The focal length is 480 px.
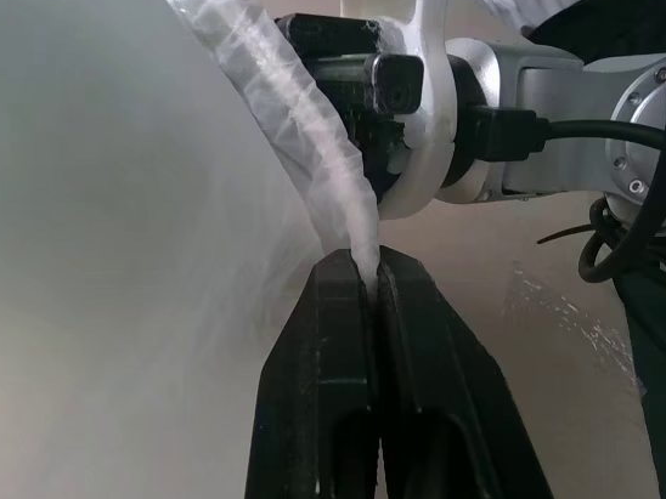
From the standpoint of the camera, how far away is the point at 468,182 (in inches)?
6.72

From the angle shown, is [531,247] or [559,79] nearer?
[559,79]

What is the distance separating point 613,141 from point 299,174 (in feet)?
0.44

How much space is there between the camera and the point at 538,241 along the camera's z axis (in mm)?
293

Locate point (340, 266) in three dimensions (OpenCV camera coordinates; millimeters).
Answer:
(1, 3, 81)

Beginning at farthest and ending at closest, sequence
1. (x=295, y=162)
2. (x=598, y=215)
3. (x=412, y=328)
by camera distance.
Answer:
(x=598, y=215) > (x=295, y=162) > (x=412, y=328)

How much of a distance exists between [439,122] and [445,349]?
91mm

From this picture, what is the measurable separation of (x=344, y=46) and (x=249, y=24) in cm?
3.4

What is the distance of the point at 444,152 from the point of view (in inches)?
5.71

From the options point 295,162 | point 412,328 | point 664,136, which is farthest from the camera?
point 664,136

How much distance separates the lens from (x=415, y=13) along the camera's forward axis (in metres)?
0.13

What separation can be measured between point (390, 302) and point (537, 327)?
0.23m

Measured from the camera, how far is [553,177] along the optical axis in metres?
0.18

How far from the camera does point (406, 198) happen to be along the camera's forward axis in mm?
155

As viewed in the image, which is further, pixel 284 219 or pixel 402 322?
pixel 284 219

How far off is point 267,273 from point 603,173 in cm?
14.6

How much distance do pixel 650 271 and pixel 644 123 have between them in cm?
7.6

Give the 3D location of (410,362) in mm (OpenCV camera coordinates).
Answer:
(10, 15, 62)

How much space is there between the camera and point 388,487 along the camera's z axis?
6.8cm

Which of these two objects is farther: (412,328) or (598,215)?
(598,215)

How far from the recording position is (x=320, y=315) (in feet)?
0.23

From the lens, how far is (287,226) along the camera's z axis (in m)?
0.10

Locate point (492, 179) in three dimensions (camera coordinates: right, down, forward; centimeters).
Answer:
(5.6, -2.5, 16.9)
